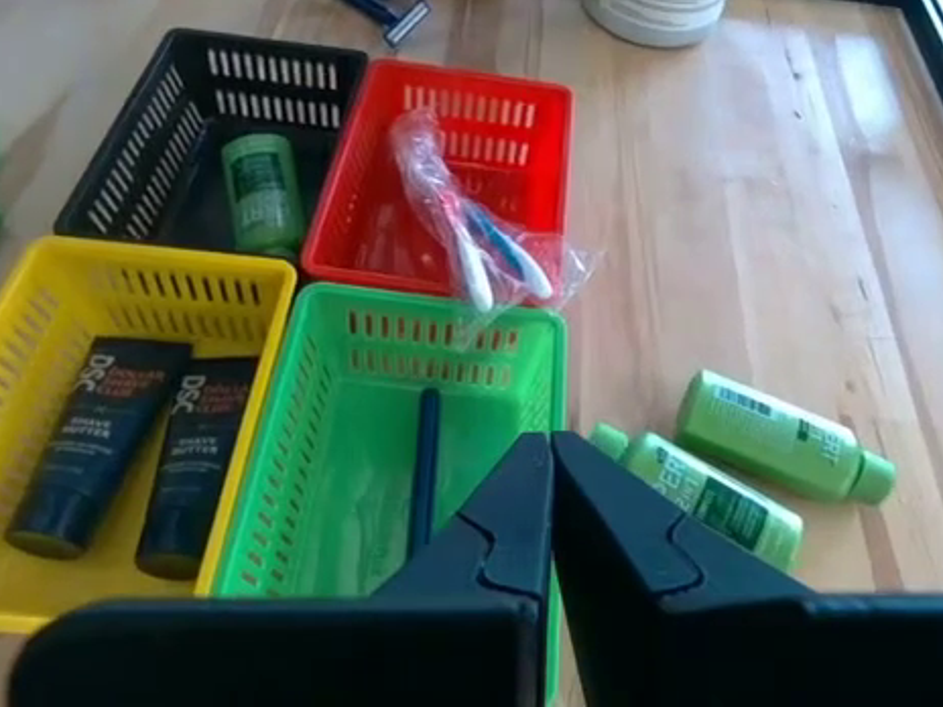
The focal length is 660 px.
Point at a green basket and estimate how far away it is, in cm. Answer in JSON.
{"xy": [370, 344], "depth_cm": 30.0}
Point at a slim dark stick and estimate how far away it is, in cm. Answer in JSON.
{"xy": [429, 401], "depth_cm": 30.9}
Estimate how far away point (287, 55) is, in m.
0.371
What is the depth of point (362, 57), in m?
0.367
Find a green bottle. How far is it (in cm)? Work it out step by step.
Position in the image: (740, 429)
Opposite edges: (683, 404), (890, 489)
Size in pixels = √((890 − 683)² + (489 − 404)²) = 224 px
True size ≈ 9.9 cm
Depth = focal length × true size / size in pixels = 660 × 9.9 / 224 = 29.2 cm
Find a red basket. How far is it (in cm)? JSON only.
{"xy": [507, 116], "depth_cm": 38.0}
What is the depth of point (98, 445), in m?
0.267
